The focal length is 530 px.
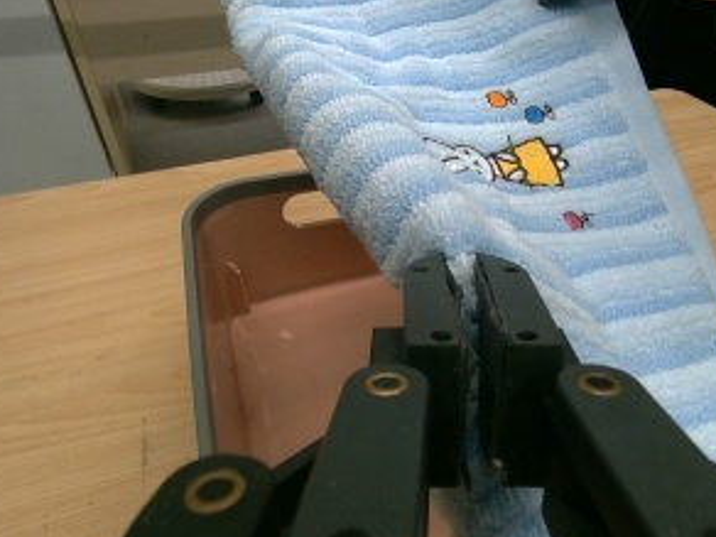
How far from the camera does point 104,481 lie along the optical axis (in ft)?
0.89

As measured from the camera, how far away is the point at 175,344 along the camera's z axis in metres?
0.34

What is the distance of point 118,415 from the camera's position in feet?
0.98

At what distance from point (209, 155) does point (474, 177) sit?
1563 millimetres

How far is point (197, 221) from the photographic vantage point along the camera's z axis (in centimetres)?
29.0

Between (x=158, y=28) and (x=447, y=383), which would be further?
(x=158, y=28)

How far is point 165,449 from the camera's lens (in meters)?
0.28

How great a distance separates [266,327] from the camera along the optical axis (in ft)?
1.11

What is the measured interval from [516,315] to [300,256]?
27.2 centimetres

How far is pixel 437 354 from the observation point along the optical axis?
77 mm

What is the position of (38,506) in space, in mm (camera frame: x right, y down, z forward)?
(-150, 112, 262)

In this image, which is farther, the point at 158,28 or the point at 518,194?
the point at 158,28

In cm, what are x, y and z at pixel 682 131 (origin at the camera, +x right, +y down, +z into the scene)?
(35.4, -15.0, 54.8)

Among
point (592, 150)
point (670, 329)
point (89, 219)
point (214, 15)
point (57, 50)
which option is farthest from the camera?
point (214, 15)

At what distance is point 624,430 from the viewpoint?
0.192ft

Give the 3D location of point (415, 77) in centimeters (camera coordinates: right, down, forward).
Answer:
(2.3, -7.4, 20.3)

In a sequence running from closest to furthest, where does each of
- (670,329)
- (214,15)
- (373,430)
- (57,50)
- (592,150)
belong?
(373,430) < (670,329) < (592,150) < (57,50) < (214,15)

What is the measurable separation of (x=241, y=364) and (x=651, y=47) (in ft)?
4.74

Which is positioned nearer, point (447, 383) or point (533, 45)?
point (447, 383)

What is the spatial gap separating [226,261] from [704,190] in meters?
0.43

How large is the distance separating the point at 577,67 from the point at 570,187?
5.3 cm

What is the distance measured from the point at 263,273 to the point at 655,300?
0.780 feet

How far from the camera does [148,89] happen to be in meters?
1.81
